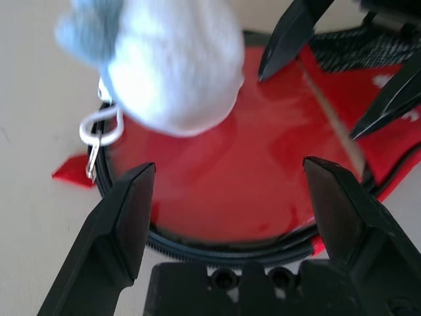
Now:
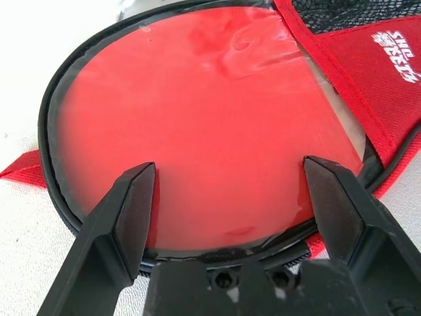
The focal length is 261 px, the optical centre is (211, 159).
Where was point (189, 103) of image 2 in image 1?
[214, 130]
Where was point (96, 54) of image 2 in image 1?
hidden
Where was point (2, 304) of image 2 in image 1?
hidden
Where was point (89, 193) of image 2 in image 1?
hidden
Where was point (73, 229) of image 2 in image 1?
hidden
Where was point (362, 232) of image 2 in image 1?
on the gripper
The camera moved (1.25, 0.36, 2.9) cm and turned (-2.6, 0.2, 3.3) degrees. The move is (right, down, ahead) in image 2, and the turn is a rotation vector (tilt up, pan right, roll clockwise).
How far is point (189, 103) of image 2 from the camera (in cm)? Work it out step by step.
In image 1: (214, 130)
Lens distortion: small
With the camera's turn undone = (214, 130) rotated by (2.6, -0.2, -3.3) degrees = (211, 118)
Shift in x = 211 − 189 = 22 px
Pixels from centre = 211 − 211 = 0 px
Depth = (focal length × move right − pixels from centre × move ahead) / shift = (261 × 1.25 − 0 × 2.9) / 22 = (326.25 − 0) / 22 = 326.25 / 22 = 14.8 cm
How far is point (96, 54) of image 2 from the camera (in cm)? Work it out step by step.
In image 1: hidden, so can't triangulate
Estimated depth ≈ 16.8 cm
